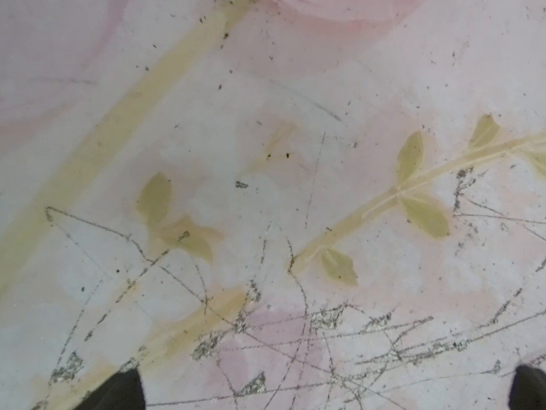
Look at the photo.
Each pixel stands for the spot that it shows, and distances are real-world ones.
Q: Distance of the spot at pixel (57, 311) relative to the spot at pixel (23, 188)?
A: 4.3 cm
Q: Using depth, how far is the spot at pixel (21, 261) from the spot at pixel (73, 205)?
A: 2.4 cm
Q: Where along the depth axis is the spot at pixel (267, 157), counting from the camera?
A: 16.9 cm
